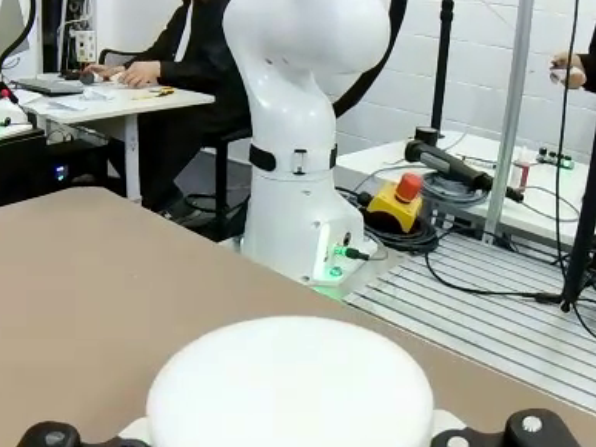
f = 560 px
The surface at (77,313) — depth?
16.8 inches.
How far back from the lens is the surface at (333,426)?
3.7 inches.
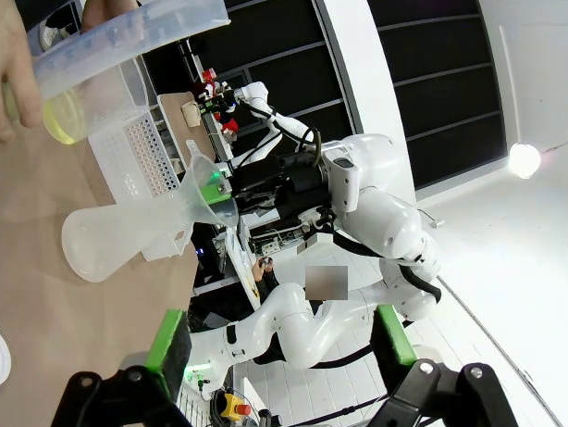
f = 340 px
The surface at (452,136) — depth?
190.6 inches.
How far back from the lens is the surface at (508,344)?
94.2 inches.
